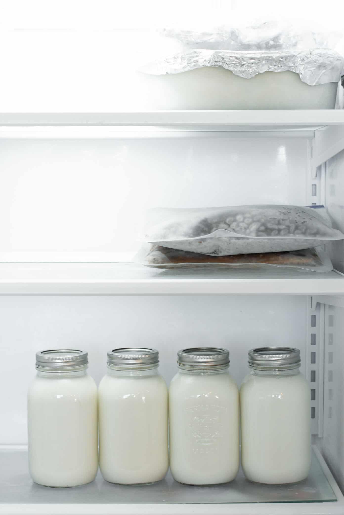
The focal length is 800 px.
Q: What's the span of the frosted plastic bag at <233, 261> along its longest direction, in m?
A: The real-world length of the frosted plastic bag at <233, 261> comes to approximately 0.325 m.
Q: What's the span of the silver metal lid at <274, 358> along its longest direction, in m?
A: The real-world length of the silver metal lid at <274, 358> comes to approximately 0.085 m.
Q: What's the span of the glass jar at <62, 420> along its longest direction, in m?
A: The real-world length of the glass jar at <62, 420> comes to approximately 0.224 m.
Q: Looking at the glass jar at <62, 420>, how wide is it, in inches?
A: The glass jar at <62, 420> is roughly 4.4 in across.
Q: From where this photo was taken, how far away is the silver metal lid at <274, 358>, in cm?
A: The depth of the silver metal lid at <274, 358> is 130.0 cm.
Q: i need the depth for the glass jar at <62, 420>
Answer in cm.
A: The estimated depth of the glass jar at <62, 420> from the camera is 130.2 cm.
